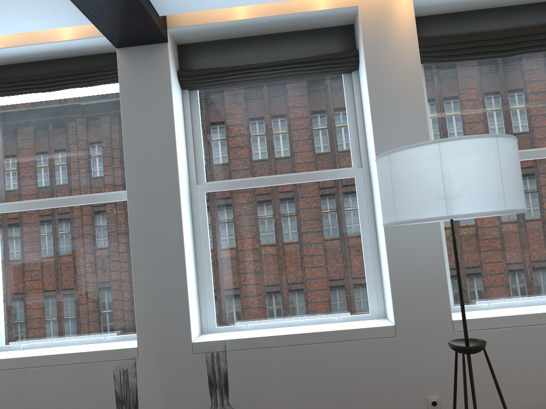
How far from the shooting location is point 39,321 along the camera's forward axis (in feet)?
12.4

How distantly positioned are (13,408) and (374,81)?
11.5 feet

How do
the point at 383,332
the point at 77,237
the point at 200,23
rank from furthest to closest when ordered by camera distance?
the point at 77,237, the point at 200,23, the point at 383,332

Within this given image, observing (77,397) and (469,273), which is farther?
(469,273)

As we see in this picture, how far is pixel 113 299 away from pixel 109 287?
105mm

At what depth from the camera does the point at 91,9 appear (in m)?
2.98

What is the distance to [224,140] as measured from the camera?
3.84 metres

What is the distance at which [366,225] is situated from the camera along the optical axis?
368 centimetres

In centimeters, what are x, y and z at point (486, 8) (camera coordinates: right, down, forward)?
(168, -154, 371)

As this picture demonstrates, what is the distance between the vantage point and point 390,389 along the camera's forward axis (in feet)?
10.7

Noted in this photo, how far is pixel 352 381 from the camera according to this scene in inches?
129

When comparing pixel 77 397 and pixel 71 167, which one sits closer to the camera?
pixel 77 397

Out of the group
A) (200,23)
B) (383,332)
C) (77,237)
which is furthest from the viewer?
(77,237)

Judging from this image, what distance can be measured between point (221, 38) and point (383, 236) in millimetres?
2017

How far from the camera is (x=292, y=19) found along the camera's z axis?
141 inches

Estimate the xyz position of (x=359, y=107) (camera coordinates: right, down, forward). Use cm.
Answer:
(69, -77, 376)

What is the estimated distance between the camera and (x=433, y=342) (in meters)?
3.27

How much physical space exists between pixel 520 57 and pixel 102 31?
3183mm

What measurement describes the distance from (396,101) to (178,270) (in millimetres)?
1989

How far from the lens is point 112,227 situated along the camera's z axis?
3.80m

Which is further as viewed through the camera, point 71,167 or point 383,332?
point 71,167

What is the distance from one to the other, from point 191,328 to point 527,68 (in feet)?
10.8

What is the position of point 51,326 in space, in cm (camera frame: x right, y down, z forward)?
(-177, 98, 377)
